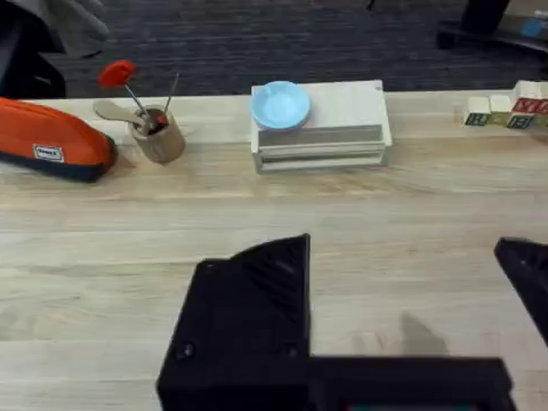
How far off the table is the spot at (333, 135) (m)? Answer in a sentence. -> It's 0.044 meters up.
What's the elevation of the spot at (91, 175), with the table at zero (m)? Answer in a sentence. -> It's 0.017 meters up.
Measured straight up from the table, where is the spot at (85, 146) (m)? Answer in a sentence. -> It's 0.052 meters up.
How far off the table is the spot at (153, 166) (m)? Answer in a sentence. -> Its height is 0.000 meters.
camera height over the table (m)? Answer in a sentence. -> It's 0.508 meters up.
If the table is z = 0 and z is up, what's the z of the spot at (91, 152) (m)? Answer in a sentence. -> It's 0.043 meters up.
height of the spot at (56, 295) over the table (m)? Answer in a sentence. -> Its height is 0.000 meters.
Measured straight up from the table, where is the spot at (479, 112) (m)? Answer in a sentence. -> It's 0.028 meters up.
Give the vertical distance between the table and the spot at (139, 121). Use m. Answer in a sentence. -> It's 0.064 meters up.
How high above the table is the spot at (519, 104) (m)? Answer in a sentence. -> It's 0.048 meters up.
